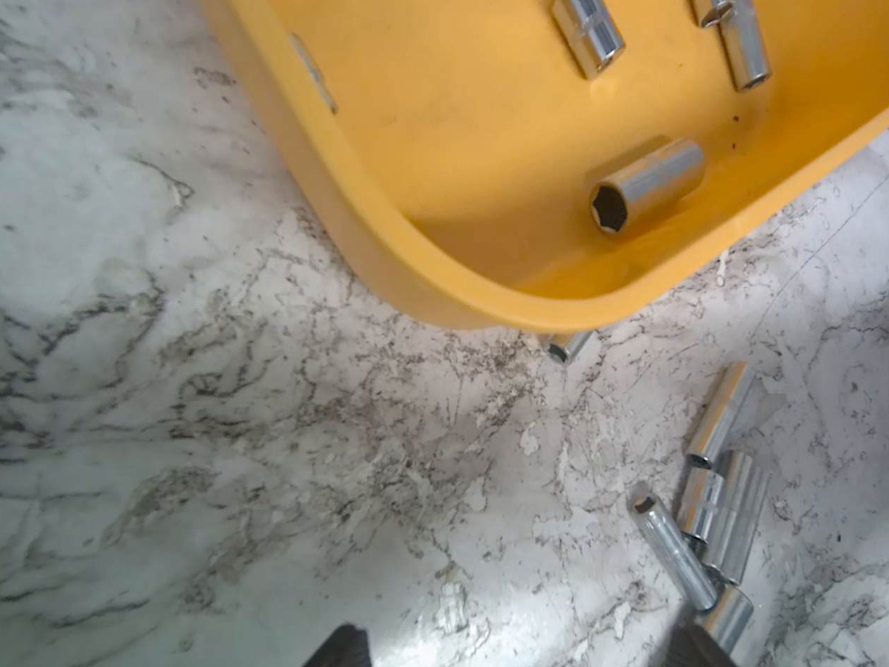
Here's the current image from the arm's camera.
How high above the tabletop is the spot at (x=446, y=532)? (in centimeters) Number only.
0.0

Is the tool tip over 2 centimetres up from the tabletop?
Yes.

